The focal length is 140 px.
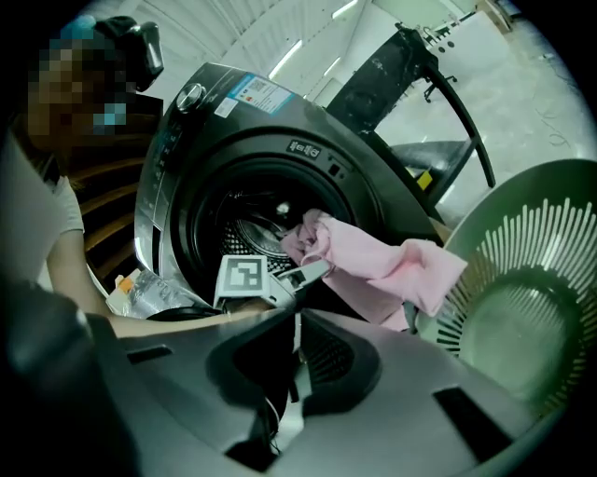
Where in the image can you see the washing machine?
(233, 122)

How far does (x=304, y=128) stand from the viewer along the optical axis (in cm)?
20.4

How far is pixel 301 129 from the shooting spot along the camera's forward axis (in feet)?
0.67

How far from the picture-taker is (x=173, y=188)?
220 mm

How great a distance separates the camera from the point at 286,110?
0.19m

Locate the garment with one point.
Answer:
(373, 261)

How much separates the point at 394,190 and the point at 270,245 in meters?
0.65

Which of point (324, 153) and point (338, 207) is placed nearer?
point (324, 153)

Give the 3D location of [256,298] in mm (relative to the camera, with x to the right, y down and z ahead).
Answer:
(-60, 82, 178)

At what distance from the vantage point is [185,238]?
0.27m

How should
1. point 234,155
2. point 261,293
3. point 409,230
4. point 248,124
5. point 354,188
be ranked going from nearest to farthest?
point 261,293, point 248,124, point 234,155, point 354,188, point 409,230

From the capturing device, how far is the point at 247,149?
0.22 meters

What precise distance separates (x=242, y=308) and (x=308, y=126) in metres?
0.31

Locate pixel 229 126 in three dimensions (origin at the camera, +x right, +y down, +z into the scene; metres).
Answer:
(-0.122, -0.196, 0.191)

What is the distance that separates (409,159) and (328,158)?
779 mm

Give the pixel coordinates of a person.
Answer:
(72,214)

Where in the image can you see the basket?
[522,306]

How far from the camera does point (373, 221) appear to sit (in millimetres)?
280

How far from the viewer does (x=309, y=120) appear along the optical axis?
201 mm

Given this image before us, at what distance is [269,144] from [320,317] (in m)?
0.26

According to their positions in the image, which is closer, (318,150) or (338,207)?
(318,150)
